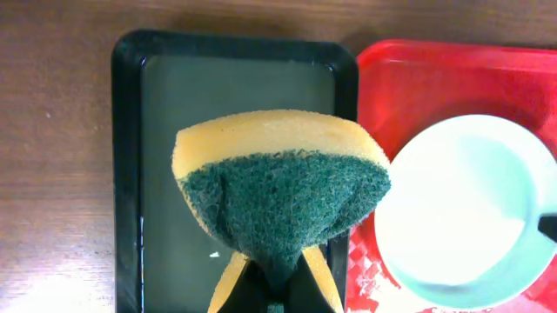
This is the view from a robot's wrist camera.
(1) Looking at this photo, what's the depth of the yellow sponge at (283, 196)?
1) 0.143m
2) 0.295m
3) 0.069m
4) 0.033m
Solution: 3
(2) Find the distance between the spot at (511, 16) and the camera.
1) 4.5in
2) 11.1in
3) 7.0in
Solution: 2
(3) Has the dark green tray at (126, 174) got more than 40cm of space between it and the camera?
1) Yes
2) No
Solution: 2
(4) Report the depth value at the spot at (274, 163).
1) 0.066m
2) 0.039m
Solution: 1
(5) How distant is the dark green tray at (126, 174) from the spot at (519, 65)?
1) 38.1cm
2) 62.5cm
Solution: 1
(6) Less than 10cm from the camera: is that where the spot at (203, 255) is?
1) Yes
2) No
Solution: 2
